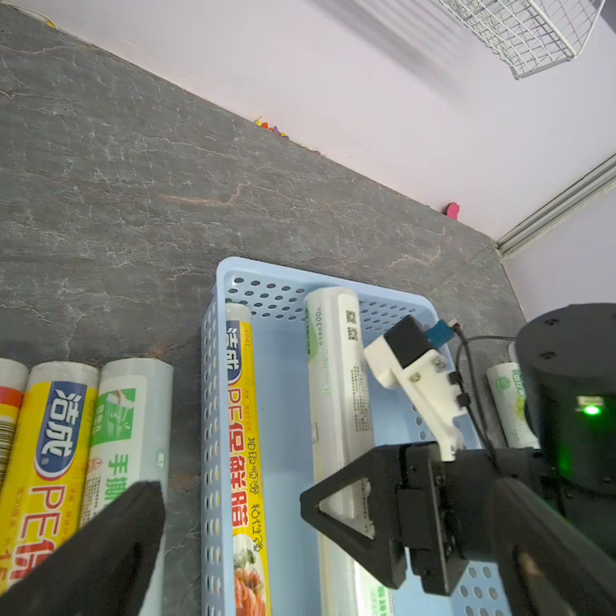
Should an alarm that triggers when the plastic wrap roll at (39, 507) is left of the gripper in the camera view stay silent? No
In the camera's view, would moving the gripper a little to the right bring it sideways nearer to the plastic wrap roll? No
